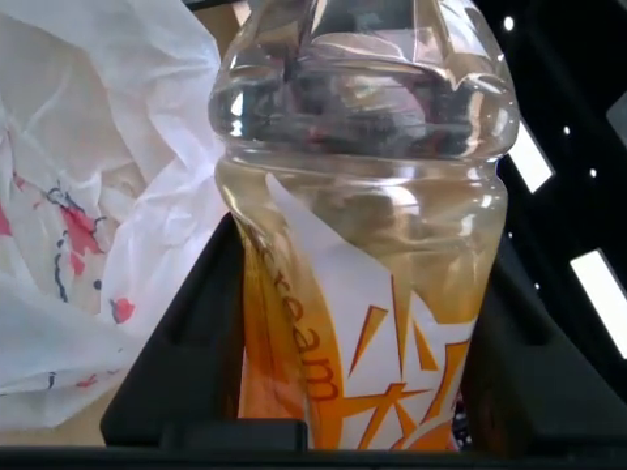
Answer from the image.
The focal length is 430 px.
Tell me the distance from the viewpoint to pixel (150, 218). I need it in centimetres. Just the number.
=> 32.4
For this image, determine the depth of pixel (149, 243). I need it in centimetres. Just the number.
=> 31.8
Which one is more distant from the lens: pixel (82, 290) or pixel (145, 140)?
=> pixel (145, 140)
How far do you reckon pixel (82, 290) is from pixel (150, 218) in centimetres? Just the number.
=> 7.8
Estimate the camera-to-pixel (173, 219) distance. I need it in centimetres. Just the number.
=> 33.2
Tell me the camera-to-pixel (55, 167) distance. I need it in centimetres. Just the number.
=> 29.1
